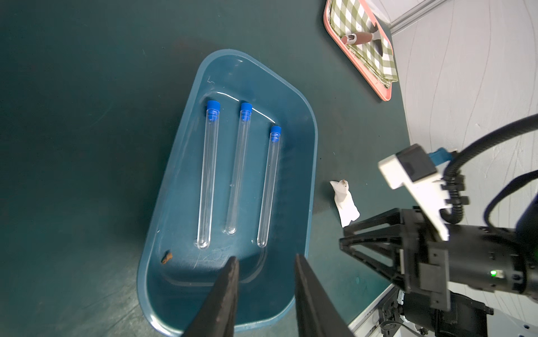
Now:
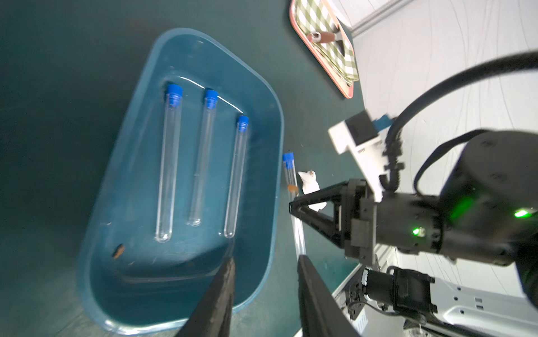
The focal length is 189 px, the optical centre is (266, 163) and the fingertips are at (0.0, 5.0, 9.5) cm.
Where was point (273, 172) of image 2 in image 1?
[306, 184]
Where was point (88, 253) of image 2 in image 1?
[146, 261]
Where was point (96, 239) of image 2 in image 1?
[153, 250]
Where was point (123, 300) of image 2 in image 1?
[168, 302]
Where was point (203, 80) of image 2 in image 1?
[238, 93]
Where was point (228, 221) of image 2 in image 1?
[261, 230]
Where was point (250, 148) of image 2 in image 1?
[282, 158]
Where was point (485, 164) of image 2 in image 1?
out of view
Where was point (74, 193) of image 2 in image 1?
[132, 202]
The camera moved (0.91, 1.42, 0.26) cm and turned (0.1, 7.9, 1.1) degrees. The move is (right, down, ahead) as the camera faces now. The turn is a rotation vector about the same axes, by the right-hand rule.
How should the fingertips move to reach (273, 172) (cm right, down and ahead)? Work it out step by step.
Match in image 1: (306, 184)
Lens distortion: small
Corrected for the turn = (306, 184) rotated by (-0.1, -7.9, -1.1) degrees = (280, 183)
Shift in y = 183 - 172 = 11 px
Pixels from centre = 183 - 163 = 20 px
Depth = (focal length * move down - pixels from centre * move ahead) / shift = (189 * 1.42 - 20 * 0.26) / 11 = (268.38 - 5.2) / 11 = 263.18 / 11 = 23.9 cm
Right of the camera = (x - centre x) * depth / focal length = (273 - 266) * 23.9 / 189 = 0.9 cm
Down from the camera = (y - centre y) * depth / focal length = (172 - 163) * 23.9 / 189 = 1.1 cm
Offset = (right, down, depth) - fingertips = (0.9, 1.1, 23.9) - (0.0, 5.0, 9.5) = (0.9, -3.9, 14.4) cm
Between the fingers? no
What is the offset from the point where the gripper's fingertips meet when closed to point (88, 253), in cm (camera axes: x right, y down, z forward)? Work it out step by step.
Match in image 1: (146, 261)
Lens distortion: small, but non-square pixels can throw off triangulation
Depth ~ 11.3 cm
Right of the camera ~ -10.7 cm
Down from the camera ~ 5.1 cm
Offset = (right, down, depth) - fingertips = (-10.7, 5.1, 11.3) - (0.0, 5.0, 9.5) = (-10.7, 0.1, 1.8) cm
Between the fingers? no
